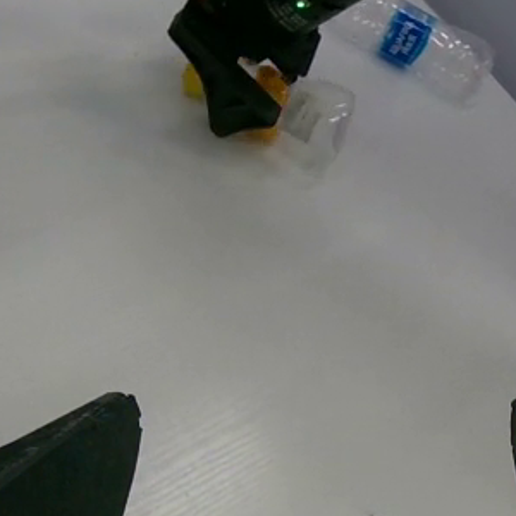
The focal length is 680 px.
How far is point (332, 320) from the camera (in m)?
0.516
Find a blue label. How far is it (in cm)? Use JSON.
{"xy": [411, 26], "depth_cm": 71.6}
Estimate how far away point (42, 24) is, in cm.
54.2
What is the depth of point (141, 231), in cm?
47.8
